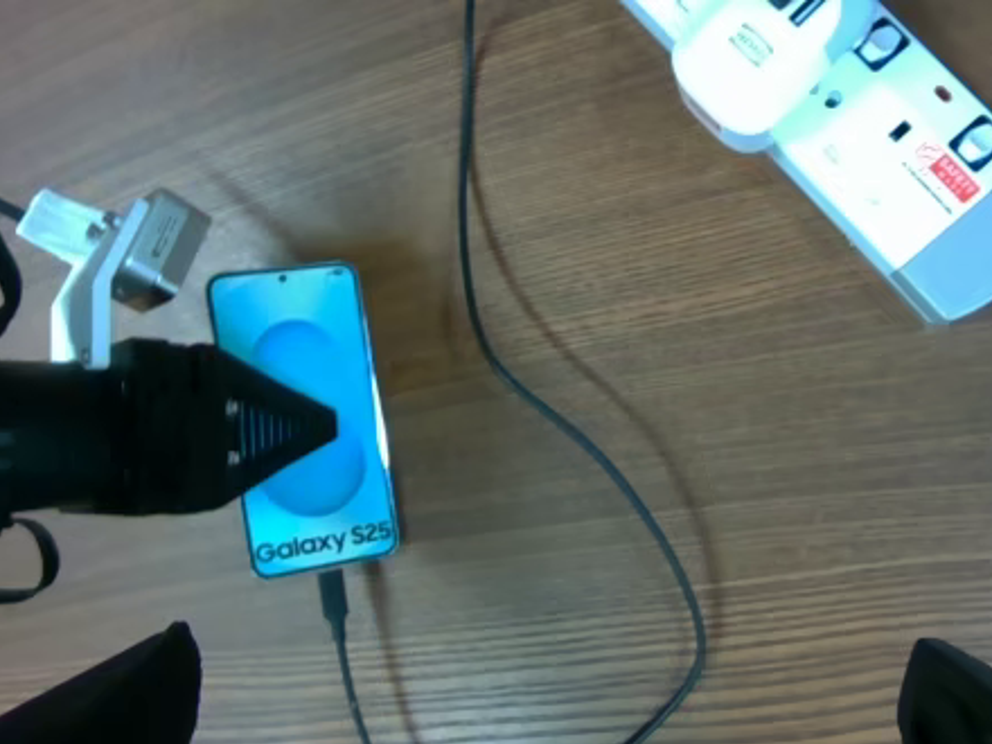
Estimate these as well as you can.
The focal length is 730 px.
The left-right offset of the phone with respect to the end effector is 0.12 m to the left.
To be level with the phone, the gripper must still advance 0.26 m.
